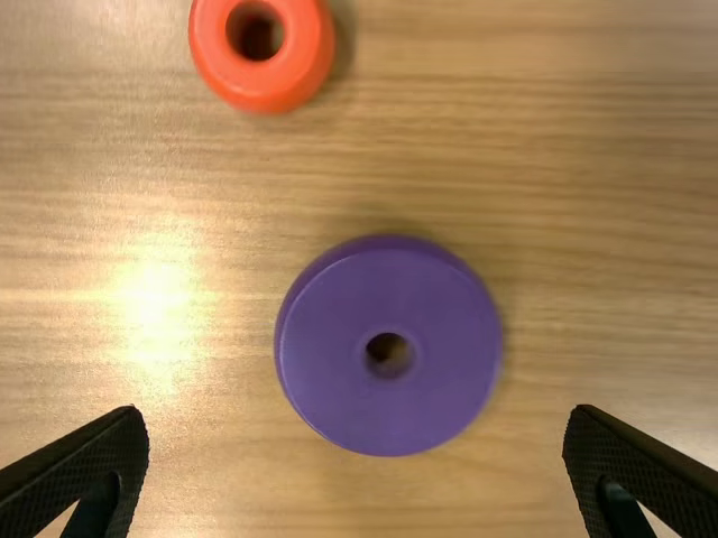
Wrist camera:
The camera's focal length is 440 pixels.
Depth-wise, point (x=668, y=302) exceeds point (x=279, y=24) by 0.9 inches.
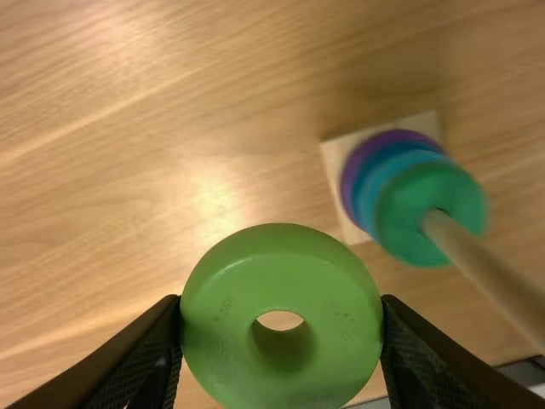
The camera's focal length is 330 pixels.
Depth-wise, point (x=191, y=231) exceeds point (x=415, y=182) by 4.7 inches.
